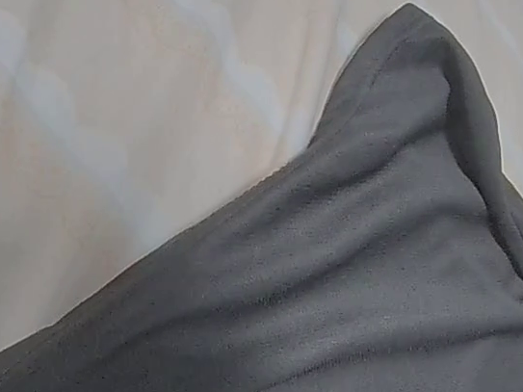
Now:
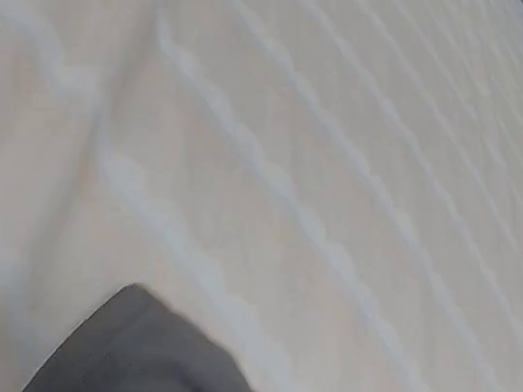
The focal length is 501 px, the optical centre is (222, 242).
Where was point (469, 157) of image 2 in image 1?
out of view
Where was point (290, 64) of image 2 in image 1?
out of view
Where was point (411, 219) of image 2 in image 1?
out of view
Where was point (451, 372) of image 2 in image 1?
out of view
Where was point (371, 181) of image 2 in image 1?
out of view
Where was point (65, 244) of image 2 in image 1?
out of view
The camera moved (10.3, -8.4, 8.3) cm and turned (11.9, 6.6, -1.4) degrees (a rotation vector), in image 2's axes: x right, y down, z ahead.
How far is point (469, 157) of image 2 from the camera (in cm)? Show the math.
Match in image 1: out of view, so can't triangulate
Depth ≈ 44.0 cm
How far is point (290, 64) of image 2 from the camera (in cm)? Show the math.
Match in image 1: out of view, so can't triangulate
Depth ≈ 31.4 cm
